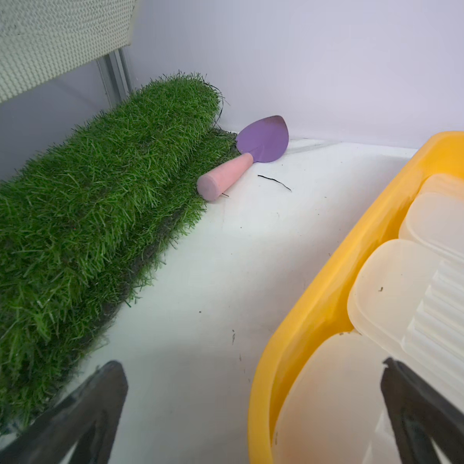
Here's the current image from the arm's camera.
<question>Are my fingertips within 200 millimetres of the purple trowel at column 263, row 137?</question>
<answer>Nope</answer>
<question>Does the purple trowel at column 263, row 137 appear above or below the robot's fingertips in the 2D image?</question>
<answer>Above</answer>
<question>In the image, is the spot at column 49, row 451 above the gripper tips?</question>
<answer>Nope</answer>
